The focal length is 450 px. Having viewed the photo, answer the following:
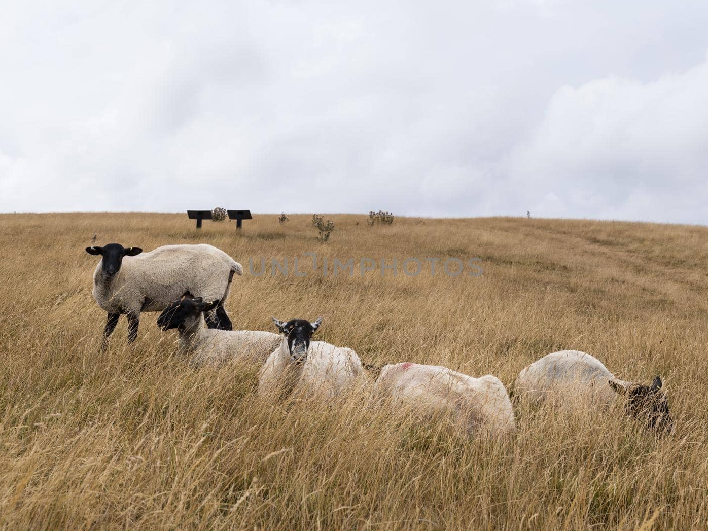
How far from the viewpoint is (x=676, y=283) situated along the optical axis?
1677 centimetres

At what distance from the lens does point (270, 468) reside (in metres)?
2.84

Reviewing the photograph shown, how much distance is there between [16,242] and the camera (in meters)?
14.2

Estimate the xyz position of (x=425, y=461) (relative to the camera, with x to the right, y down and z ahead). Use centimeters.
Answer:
(49, 133, 306)

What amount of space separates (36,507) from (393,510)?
176cm

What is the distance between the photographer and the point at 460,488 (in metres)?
2.80

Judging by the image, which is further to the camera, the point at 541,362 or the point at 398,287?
the point at 398,287

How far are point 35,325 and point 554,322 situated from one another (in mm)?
8473

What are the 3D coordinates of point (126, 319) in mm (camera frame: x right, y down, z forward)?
(-3248, 775, 6551)

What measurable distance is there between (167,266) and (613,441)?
18.2ft

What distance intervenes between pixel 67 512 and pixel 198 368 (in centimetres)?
277

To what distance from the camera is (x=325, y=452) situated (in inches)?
117

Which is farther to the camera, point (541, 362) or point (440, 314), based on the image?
point (440, 314)

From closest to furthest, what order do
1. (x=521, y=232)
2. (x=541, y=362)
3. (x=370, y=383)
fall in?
(x=370, y=383), (x=541, y=362), (x=521, y=232)

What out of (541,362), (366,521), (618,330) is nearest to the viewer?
(366,521)

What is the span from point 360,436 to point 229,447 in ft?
2.87

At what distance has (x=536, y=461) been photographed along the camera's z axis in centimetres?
318

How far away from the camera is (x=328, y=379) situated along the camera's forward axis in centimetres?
431

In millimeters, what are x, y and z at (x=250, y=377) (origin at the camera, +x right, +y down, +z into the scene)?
(-1024, 1116, 4543)

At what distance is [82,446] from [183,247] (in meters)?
4.31

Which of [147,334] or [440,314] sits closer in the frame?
[147,334]

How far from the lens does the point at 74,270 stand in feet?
31.4

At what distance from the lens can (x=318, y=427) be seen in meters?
3.32
